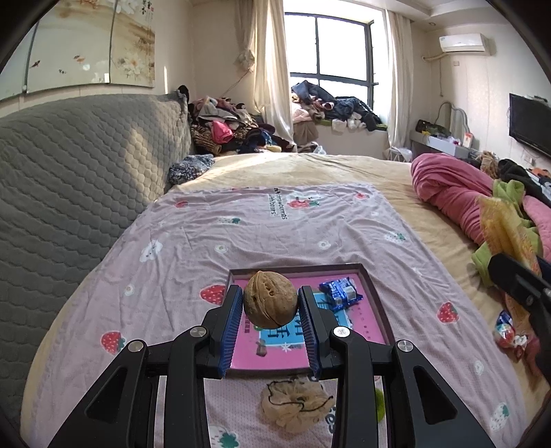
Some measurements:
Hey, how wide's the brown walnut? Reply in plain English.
Edge to edge, the brown walnut spans 3.0 centimeters.
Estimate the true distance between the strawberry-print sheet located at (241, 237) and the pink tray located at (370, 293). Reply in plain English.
Straight-line distance, the strawberry-print sheet to the pink tray: 37.0 centimeters.
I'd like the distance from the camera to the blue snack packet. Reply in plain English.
In camera coordinates, the blue snack packet has a depth of 40.6 centimeters.
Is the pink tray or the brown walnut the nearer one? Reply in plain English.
Looking at the pink tray and the brown walnut, the camera sits closer to the brown walnut.
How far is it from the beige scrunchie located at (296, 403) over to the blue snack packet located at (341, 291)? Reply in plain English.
Straight-line distance, the beige scrunchie to the blue snack packet: 24.6 centimeters.
